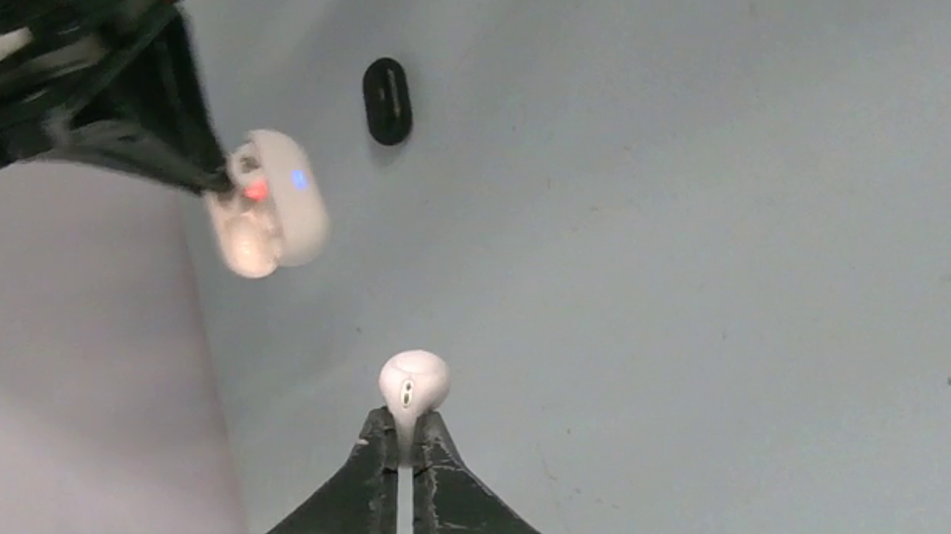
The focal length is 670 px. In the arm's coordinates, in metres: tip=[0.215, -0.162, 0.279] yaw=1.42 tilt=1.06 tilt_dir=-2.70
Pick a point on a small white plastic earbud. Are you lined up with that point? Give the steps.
Small white plastic earbud: at (415, 373)
Where the gripper would land if lowered straight down: (788, 354)
Gap right in the image: about 0.001 m
Gap up in the image: about 0.012 m (measured parallel to the ground, though from here the point appears below the landing spot)
Image right, in the arm's axes = (cos(yaw), sin(yaw)) = (cos(1.42), sin(1.42)) = (0.150, 0.989)
Image up, in the arm's axes = (-sin(yaw), cos(yaw)) = (-0.989, 0.150)
Move = gap right * image right + gap up * image up = 0.001 * (0.150, 0.989) + 0.012 * (-0.989, 0.150) = (-0.012, 0.003) m
Target = tip + move = (0.215, -0.162) + (-0.012, 0.003) = (0.203, -0.159) m
Length of the move = sqrt((-0.012)^2 + 0.003^2) = 0.012 m
Lined up (within 0.02 m)? 0.012 < 0.02, so yes
